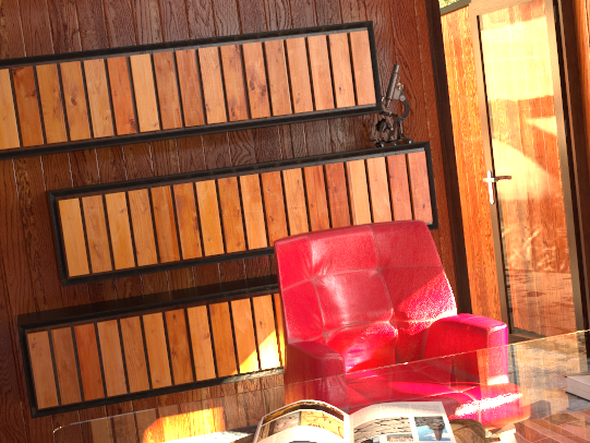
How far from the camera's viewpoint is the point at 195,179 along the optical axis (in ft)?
13.2

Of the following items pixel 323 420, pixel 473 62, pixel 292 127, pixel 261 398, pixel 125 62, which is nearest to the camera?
pixel 323 420

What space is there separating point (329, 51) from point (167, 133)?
0.78 meters

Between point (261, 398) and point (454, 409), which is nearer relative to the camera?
point (454, 409)

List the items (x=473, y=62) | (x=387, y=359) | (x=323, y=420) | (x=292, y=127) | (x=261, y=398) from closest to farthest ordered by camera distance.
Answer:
(x=323, y=420) < (x=261, y=398) < (x=387, y=359) < (x=292, y=127) < (x=473, y=62)

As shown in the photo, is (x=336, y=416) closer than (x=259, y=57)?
Yes

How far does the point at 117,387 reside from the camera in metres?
3.93

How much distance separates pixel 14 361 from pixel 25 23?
4.77 ft

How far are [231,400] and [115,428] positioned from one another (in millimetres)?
313

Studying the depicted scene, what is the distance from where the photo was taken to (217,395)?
4.37 metres

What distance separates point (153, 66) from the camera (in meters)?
3.94

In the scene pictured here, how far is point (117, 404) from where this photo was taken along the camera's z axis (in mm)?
4246

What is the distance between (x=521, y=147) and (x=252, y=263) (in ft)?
5.56

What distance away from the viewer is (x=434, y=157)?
461 cm

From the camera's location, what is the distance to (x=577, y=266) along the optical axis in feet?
16.1

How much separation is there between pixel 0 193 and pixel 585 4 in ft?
9.29

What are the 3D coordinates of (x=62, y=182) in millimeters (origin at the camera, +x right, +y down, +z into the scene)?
(-1008, -168, 4142)

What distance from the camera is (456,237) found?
465cm

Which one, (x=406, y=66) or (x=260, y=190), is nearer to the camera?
(x=260, y=190)

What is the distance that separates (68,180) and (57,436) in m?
2.00

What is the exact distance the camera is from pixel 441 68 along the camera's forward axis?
459 cm

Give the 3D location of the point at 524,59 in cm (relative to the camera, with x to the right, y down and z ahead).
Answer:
(117, -83, 507)

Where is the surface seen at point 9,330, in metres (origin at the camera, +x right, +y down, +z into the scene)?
(-1.24, 0.47, 4.10)
